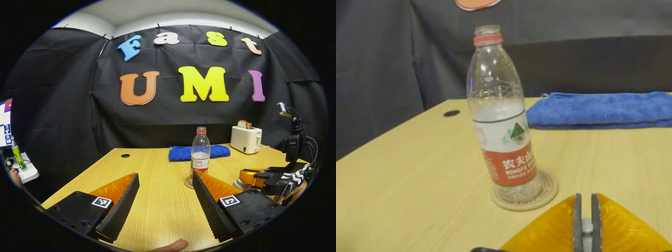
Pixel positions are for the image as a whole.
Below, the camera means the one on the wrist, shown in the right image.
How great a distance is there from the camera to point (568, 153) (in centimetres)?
37.6

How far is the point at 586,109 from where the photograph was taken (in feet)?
1.565

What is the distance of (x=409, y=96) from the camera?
0.992 metres

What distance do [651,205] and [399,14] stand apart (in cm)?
111.8

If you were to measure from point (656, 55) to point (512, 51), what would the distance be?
0.482m

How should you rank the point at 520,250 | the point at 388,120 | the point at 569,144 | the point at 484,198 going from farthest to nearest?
1. the point at 388,120
2. the point at 569,144
3. the point at 484,198
4. the point at 520,250

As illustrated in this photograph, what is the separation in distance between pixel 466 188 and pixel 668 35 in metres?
0.650

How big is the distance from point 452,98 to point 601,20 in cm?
69.2

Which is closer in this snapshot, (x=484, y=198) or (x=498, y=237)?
(x=498, y=237)

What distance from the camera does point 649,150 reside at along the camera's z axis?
31.9 cm

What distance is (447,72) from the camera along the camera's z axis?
38.74 inches

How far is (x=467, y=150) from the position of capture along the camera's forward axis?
1.532ft

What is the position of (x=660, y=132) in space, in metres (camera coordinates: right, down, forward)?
(0.285, 0.017, 0.365)

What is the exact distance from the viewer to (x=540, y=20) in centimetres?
69.7

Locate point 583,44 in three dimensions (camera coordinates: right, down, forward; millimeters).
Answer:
(230, -284, 648)

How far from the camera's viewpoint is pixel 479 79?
0.236m

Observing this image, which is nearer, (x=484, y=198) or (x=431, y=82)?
(x=484, y=198)
